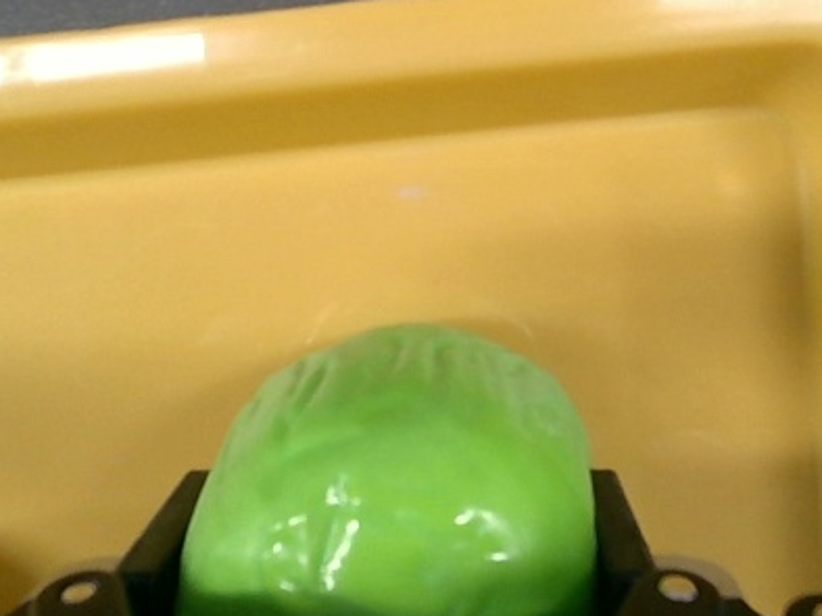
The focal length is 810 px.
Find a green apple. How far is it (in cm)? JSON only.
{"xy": [384, 531], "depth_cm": 10.9}
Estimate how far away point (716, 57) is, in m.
0.154
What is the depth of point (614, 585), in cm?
11.9
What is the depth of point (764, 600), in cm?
17.8
